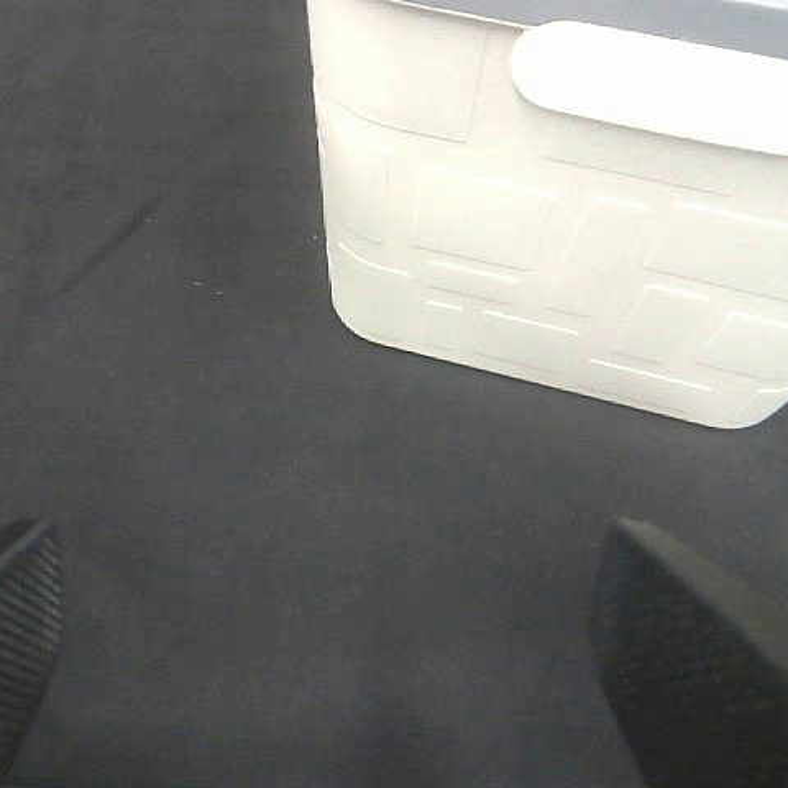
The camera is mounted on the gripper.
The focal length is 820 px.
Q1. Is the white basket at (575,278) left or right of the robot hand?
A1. Should be right.

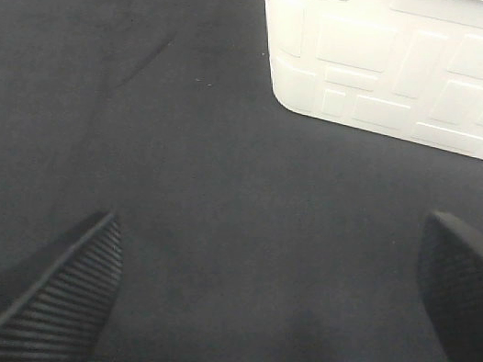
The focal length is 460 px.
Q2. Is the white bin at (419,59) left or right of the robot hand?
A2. Should be right.

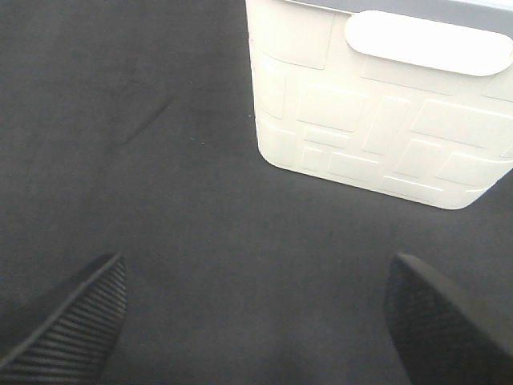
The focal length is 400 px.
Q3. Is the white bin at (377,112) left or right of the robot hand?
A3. Should be right.

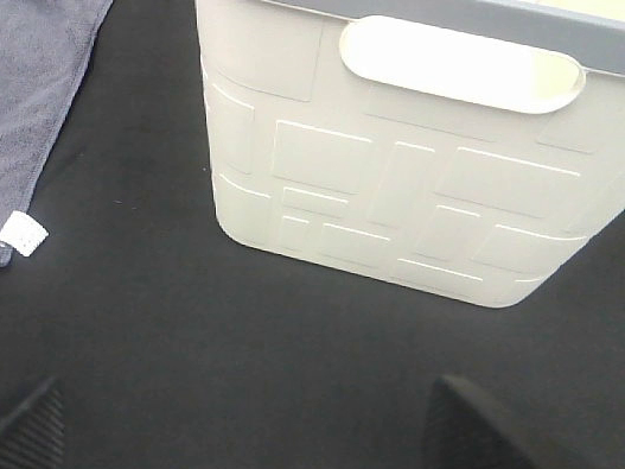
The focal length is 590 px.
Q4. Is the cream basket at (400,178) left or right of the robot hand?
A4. Should be right.

